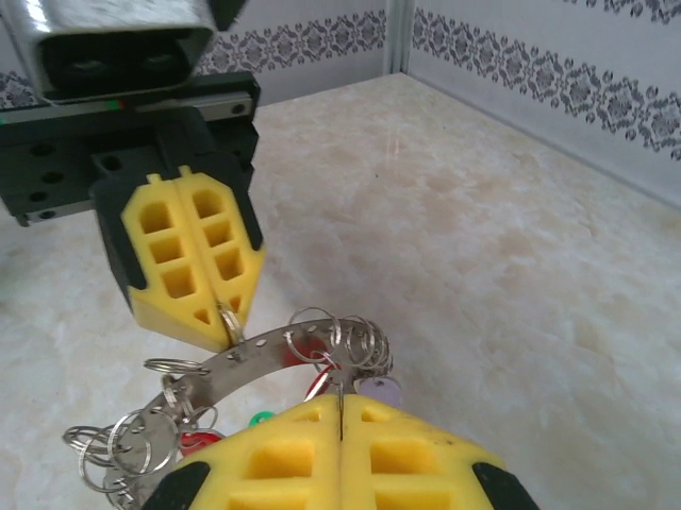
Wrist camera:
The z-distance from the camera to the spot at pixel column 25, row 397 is 33 centimetres.
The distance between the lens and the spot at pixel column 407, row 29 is 82 centimetres.
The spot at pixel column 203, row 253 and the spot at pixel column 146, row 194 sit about 3 centimetres from each other.
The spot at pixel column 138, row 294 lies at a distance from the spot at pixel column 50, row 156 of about 6 centimetres.
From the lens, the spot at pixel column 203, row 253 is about 15 centimetres away.
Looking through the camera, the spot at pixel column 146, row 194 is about 14 centimetres away.
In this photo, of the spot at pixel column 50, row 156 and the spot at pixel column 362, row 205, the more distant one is the spot at pixel column 362, row 205.
